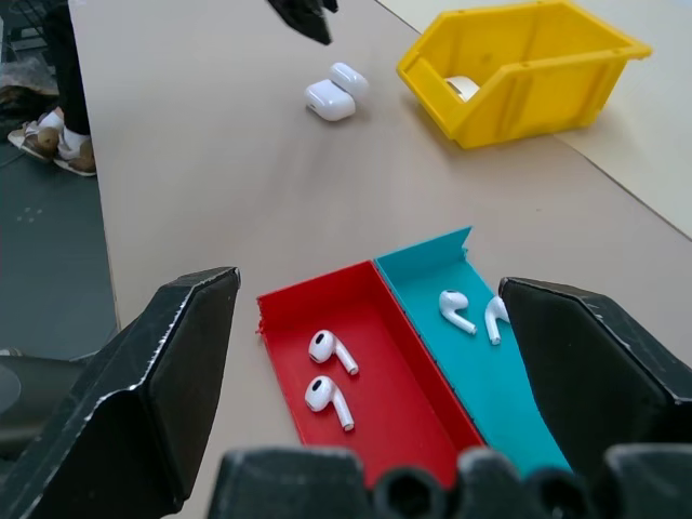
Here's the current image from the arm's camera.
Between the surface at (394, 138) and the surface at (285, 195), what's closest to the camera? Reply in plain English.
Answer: That would be the surface at (285, 195).
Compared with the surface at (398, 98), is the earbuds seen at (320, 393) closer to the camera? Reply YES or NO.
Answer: YES
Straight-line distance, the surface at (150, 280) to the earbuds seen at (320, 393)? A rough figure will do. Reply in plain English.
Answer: Close to 6 inches.
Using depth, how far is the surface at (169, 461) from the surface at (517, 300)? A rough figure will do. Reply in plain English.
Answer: That's roughly 3 inches.
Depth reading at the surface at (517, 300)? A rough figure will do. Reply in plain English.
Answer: Estimated at 4 inches.
